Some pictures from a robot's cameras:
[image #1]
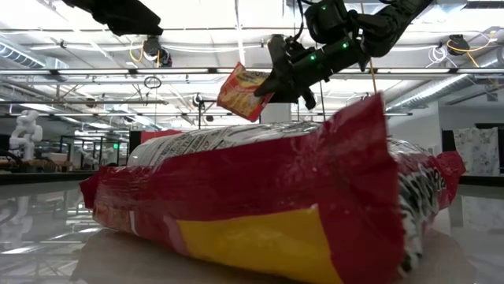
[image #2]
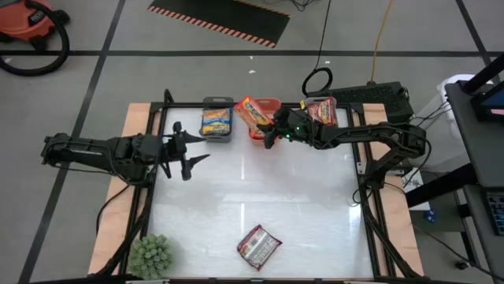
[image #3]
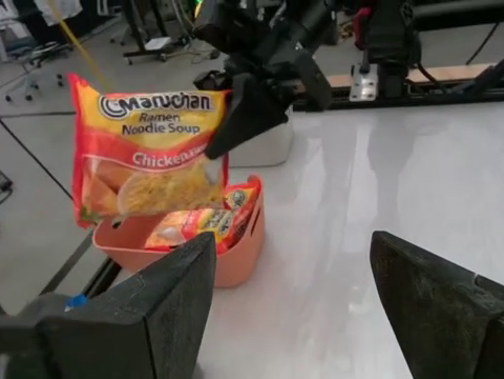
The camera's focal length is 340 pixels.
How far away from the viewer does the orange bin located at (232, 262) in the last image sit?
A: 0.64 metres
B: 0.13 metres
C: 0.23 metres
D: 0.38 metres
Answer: D
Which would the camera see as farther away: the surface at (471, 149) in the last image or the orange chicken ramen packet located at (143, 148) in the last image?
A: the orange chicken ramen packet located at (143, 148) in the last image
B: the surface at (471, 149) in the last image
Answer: B
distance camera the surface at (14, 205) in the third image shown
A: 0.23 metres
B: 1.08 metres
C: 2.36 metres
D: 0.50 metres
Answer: C
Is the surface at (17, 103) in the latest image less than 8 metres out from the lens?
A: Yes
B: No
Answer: A
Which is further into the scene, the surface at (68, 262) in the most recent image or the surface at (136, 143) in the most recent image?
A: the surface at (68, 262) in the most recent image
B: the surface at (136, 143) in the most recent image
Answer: A
